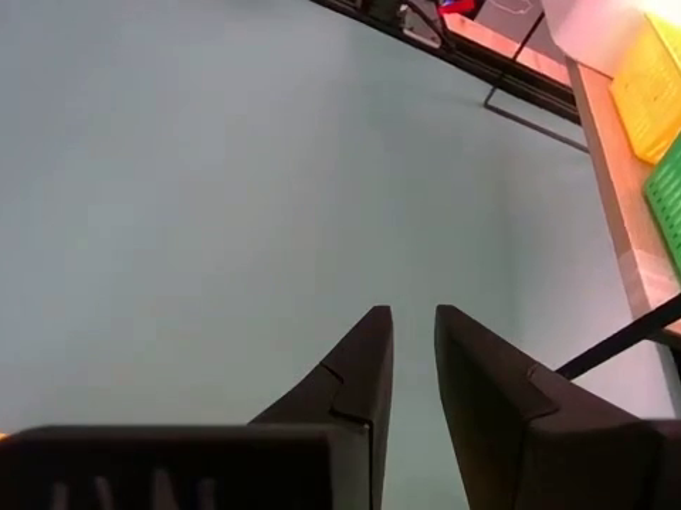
deeper of pixel (606, 67) and pixel (362, 149): pixel (362, 149)
distant one of pixel (189, 259), pixel (386, 244): pixel (386, 244)
lens-to-pixel (424, 286) distance: 0.371 metres
pixel (322, 415)/pixel (464, 446) farther from lens: pixel (464, 446)
pixel (464, 446) to pixel (386, 244) dist: 0.304 metres
Euclidean distance pixel (322, 415) to pixel (424, 286): 0.319 metres
